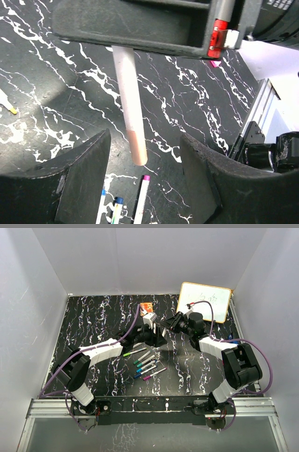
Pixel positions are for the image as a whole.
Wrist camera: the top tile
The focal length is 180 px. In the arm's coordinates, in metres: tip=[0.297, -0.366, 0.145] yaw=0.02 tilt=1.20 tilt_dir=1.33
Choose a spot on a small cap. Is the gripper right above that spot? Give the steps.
Small cap: at (146, 177)
Spot straight below the gripper: (92, 145)
Gap right in the image: about 0.084 m
Gap up in the image: about -0.046 m
Image right, in the arm's axes = (cos(yaw), sin(yaw)) = (cos(0.02), sin(0.02)) = (1.000, 0.020)
Image up, in the arm's axes = (-sin(yaw), cos(yaw)) = (-0.020, 1.000)
Move = gap right * image right + gap up * image up = 0.084 * (1.000, 0.020) + (-0.046) * (-0.020, 1.000) = (0.085, -0.044) m
New position = tip + move = (0.297, -0.366) + (0.085, -0.044) = (0.382, -0.410) m
Length of the move = sqrt(0.085^2 + (-0.044)^2) = 0.096 m
Lined up (within 0.02 m)? 0.096 >= 0.02, so no
